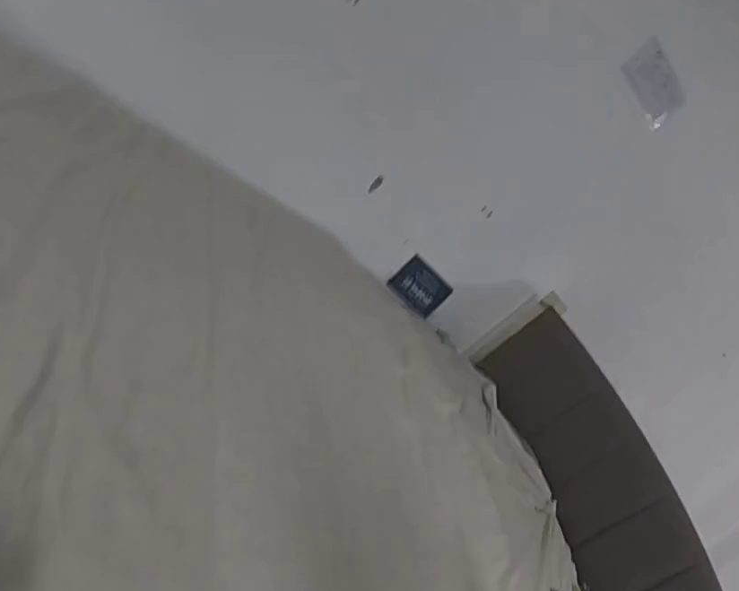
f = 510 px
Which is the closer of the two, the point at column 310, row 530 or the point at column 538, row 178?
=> the point at column 310, row 530
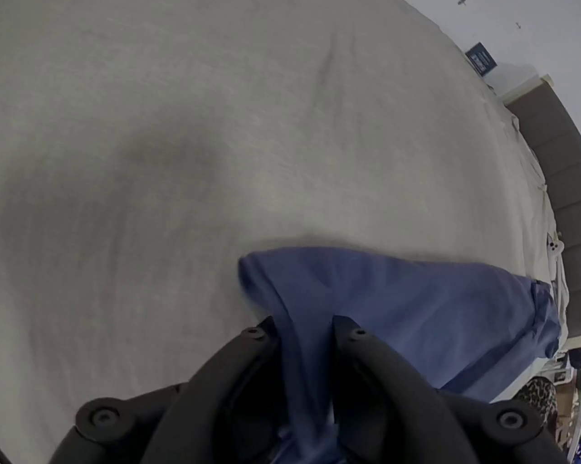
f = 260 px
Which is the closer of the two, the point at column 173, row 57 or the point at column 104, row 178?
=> the point at column 104, row 178
